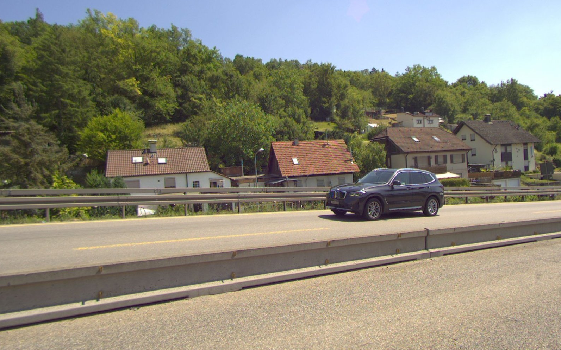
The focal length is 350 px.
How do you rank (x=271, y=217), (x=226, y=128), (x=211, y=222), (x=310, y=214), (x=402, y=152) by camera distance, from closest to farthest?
(x=211, y=222)
(x=271, y=217)
(x=310, y=214)
(x=402, y=152)
(x=226, y=128)

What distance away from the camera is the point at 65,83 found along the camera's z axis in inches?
1883

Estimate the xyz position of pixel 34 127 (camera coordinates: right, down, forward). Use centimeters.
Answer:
(-2007, -375, 2851)

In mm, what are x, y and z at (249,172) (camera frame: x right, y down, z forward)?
(-4540, -420, 51404)

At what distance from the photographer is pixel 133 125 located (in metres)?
47.0

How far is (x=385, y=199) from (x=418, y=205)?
1800 millimetres

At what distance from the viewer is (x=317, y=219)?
10630 millimetres

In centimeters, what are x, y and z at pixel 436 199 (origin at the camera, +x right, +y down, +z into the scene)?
(564, 87, 1247)

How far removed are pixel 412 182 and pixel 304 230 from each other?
17.6 ft

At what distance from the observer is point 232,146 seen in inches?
2030

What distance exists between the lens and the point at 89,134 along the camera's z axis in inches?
1775

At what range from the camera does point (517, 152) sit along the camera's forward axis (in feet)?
218

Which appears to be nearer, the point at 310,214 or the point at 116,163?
the point at 310,214

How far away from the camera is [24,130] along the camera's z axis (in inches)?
1100

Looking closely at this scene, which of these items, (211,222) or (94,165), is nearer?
(211,222)

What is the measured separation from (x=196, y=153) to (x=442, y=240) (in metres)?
38.3

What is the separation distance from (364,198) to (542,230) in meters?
4.80

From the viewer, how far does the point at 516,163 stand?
66.5m

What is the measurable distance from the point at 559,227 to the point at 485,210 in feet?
16.9

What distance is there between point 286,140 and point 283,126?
24.1 feet

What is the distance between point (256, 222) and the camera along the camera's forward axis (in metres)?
9.73

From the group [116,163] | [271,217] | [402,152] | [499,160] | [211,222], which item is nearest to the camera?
[211,222]

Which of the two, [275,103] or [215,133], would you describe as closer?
[215,133]
